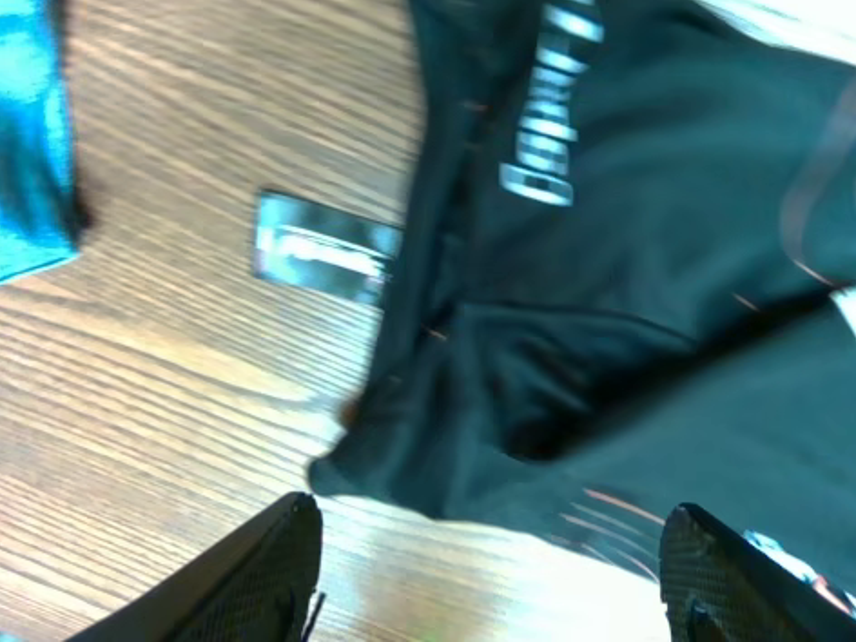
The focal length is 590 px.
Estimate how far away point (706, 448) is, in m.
0.181
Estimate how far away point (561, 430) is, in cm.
18.8
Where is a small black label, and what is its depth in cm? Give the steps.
Position in the image: (325, 251)
Edges: (256, 232), (388, 265)
Apparent span = √((388 − 256)² + (265 − 232)²) = 136 px
Actual span ≈ 4.5 cm
Distance from the camera = focal length × actual span / apparent span = 590 × 4.5 / 136 = 19.5 cm
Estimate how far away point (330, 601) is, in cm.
27.8
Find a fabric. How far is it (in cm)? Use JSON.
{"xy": [680, 176], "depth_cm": 15.4}
